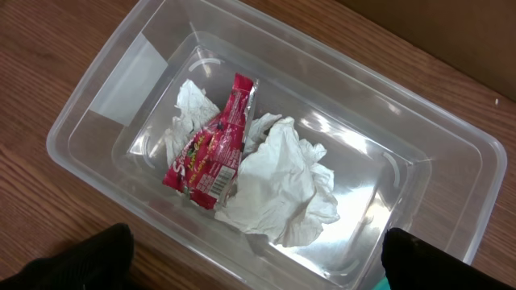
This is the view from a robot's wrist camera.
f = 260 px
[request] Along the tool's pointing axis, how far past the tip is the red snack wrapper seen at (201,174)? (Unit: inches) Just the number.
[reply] 6.0
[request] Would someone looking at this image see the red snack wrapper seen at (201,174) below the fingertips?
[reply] no
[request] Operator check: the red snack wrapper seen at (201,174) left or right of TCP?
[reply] left
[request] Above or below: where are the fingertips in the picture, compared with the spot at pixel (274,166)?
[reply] below
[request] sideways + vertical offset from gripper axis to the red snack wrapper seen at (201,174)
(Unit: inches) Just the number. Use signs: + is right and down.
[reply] [-2.2, 2.8]
